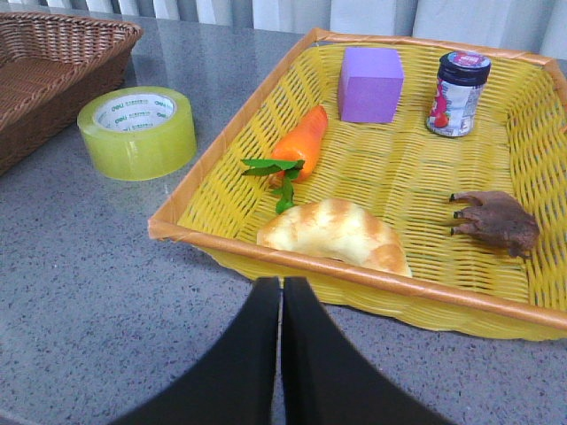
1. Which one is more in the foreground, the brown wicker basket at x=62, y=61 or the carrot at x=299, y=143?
The carrot
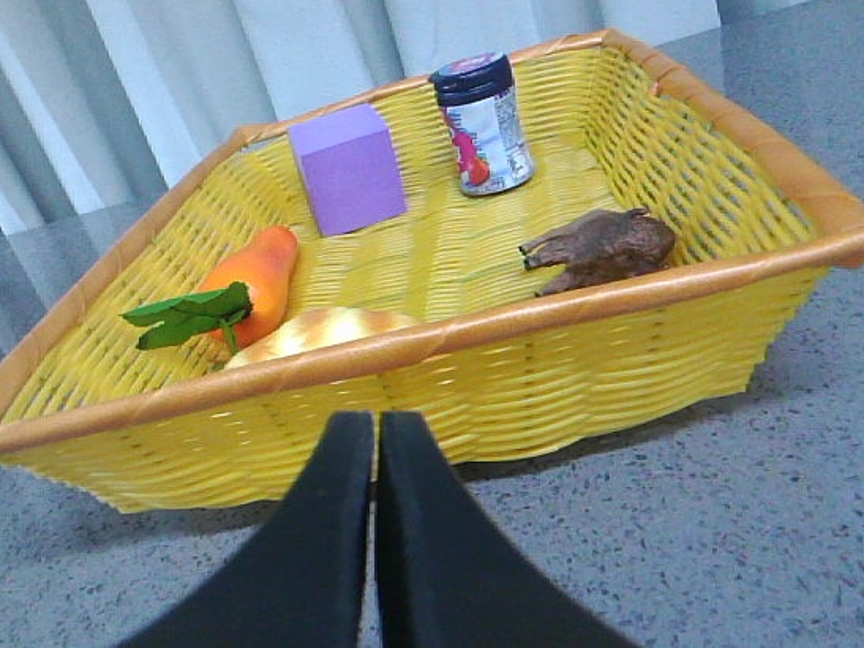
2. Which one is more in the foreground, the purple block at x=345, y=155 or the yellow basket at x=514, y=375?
The yellow basket
